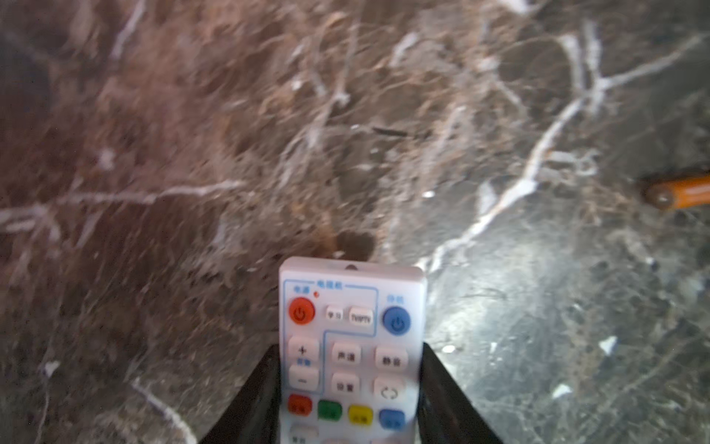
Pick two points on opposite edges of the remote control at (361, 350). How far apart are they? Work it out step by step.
True size ≈ 4.7 cm
Opposite edges: (279, 350), (422, 351)
Apparent size = √((422 - 279)² + (351 - 350)²) = 143 px
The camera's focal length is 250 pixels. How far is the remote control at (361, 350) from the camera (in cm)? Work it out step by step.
Depth = focal length × true size / apparent size = 250 × 4.7 / 143 = 8.2 cm
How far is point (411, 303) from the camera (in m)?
0.08
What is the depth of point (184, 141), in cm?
10.9
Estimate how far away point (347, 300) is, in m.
0.08
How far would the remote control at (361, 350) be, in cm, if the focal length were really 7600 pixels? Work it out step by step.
Depth = focal length × true size / apparent size = 7600 × 4.7 / 143 = 249.8 cm
